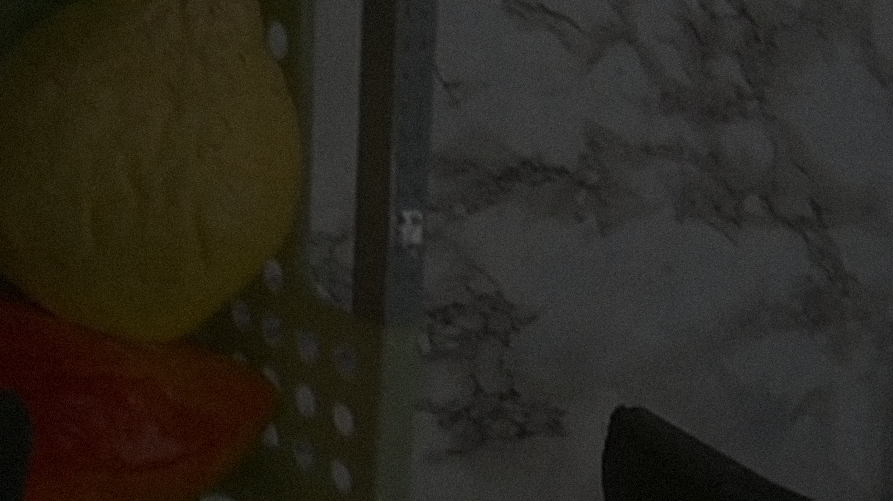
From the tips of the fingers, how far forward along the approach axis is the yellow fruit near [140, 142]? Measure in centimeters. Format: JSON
{"value_cm": 7}
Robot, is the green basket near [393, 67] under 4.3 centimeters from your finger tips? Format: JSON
{"value": false}
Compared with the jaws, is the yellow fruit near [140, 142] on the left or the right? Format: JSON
{"value": "left"}
